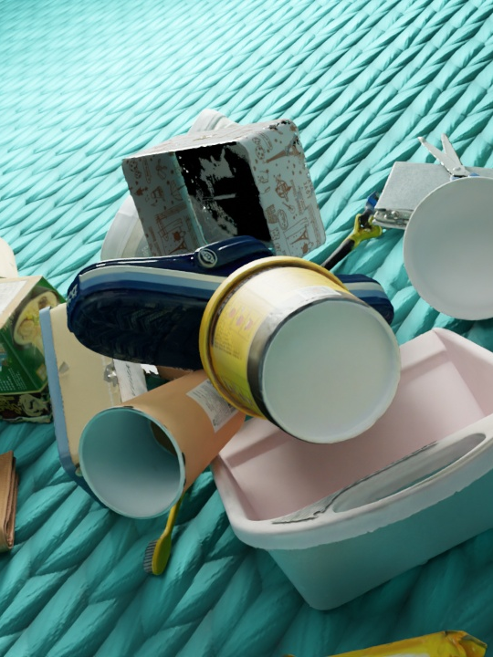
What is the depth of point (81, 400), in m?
0.656
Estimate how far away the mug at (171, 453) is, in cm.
59.5
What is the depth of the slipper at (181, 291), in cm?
65.8
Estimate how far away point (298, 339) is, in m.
0.500
